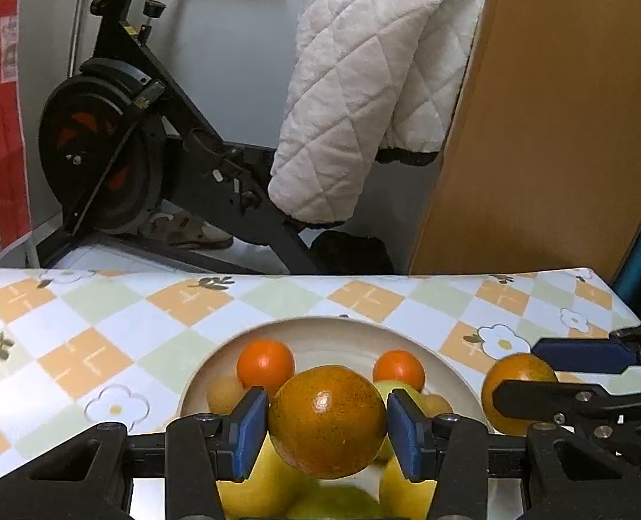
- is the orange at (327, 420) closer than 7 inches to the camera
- Yes
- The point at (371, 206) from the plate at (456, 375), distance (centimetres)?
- 100.9 centimetres
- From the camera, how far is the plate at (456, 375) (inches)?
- 11.5 inches
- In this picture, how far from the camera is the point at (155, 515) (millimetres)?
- 195 millimetres
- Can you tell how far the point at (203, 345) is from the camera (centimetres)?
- 31.7 centimetres
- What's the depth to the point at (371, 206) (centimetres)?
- 127.2 centimetres
